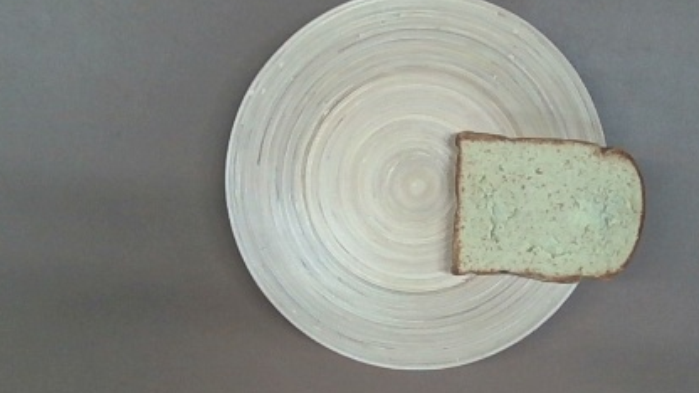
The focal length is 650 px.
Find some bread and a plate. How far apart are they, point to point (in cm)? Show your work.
Bread: at (550, 210), depth ~ 49.9 cm
Plate: at (340, 157), depth ~ 53.6 cm
Offset across the image ~ 16.9 cm
Depth offset = 53.6 - 49.9 = 3.7 cm
Distance = sqrt(offset across the image**2 + depth offset**2) = sqrt(16.9**2 + 3.7**2) = 17.3 cm
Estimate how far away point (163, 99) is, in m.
0.540
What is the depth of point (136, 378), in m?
0.577
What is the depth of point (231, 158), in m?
0.510
